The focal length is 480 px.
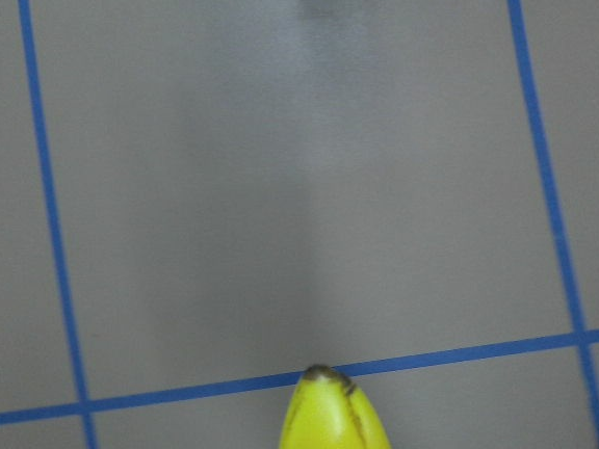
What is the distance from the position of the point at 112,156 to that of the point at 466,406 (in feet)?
1.146

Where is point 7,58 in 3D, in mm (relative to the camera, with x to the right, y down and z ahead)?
(-252, -143, 412)

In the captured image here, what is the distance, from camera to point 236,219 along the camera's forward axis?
1.282 feet

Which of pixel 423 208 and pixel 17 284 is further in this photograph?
pixel 17 284

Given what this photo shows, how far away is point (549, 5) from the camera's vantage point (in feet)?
1.230

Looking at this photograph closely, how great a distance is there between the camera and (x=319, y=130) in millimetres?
387

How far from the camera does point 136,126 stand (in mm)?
400

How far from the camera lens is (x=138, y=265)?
396mm

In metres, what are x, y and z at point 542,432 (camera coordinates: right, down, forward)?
(0.186, 0.160, 0.365)

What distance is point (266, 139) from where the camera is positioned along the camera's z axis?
391mm

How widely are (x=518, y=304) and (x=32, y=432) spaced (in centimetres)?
41.1

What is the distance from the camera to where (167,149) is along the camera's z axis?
1.304 feet

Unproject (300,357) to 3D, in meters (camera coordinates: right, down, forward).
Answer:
(0.000, 0.106, 0.383)

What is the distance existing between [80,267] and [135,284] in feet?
0.164

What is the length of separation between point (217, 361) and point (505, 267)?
239mm

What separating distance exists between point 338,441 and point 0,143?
0.383 meters

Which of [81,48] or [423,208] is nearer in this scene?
[423,208]

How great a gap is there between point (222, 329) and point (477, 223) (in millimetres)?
220

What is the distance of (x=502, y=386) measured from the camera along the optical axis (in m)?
0.369

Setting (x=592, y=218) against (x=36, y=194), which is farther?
(x=36, y=194)

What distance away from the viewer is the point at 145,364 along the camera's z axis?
1.290ft
